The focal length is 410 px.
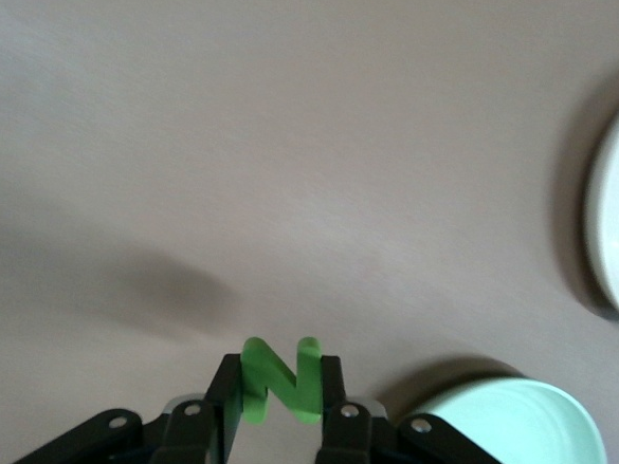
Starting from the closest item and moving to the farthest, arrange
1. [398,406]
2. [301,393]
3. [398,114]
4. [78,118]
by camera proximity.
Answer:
[301,393]
[78,118]
[398,114]
[398,406]

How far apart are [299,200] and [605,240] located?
22.7 centimetres

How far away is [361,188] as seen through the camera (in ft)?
0.760

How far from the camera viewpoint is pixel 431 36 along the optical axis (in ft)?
0.766

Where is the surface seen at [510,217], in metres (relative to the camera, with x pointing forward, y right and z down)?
(0.266, 0.131, -0.010)

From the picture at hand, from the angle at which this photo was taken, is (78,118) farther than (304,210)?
No

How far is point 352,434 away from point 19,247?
0.169 meters

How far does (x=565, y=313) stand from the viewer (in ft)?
0.956

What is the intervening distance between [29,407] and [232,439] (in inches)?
4.81

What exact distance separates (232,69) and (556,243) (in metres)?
0.239

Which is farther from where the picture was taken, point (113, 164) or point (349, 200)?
point (349, 200)

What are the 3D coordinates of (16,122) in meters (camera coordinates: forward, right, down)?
(0.178, -0.129, -0.048)

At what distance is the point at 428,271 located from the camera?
0.251m

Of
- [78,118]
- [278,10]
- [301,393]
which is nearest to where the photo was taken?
[301,393]

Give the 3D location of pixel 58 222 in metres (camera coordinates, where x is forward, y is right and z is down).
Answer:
(0.187, -0.116, -0.004)

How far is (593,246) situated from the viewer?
27.6 cm

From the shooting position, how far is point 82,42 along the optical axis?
0.597 ft

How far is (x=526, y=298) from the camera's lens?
27.8 centimetres

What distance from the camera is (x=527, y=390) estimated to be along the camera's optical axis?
26.0 centimetres

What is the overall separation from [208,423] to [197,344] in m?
0.107

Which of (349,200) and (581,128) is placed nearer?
(349,200)

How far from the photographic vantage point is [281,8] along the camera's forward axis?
0.207 metres

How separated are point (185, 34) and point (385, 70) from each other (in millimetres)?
107
